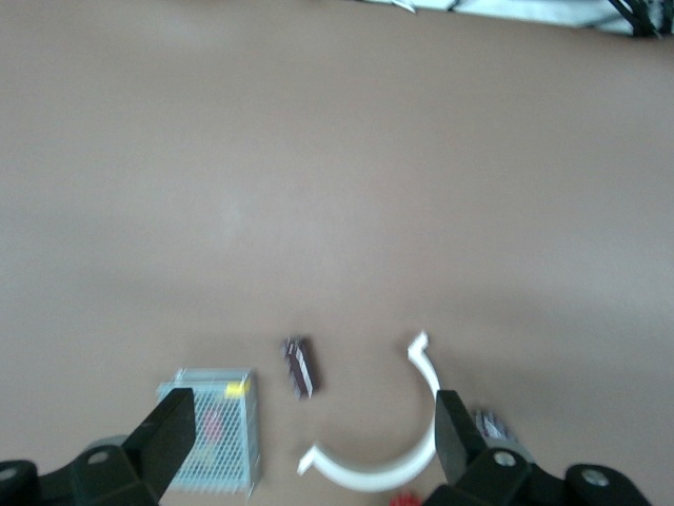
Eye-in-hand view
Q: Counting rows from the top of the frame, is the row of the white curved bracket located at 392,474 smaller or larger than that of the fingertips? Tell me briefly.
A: The row number is larger for the white curved bracket located at 392,474.
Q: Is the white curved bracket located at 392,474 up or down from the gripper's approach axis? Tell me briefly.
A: It's down in the gripper's frame.
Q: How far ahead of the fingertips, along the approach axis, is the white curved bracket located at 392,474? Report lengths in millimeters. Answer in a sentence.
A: The forward offset of the white curved bracket located at 392,474 from the gripper's fingertips along the gripper's pointing direction is 248mm.
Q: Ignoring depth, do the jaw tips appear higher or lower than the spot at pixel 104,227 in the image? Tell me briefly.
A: In the image, the jaw tips appear lower than the spot at pixel 104,227.
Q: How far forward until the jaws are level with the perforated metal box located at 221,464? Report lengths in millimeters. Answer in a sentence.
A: The remaining forward travel before the fingers are even with the perforated metal box located at 221,464 is 260mm.
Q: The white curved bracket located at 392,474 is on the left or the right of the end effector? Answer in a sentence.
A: Measured against the claw, the white curved bracket located at 392,474 lies right.
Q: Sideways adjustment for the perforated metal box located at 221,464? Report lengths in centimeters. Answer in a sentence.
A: Lining my fingers up with the perforated metal box located at 221,464 takes a sideways move of 11.9cm to the left.
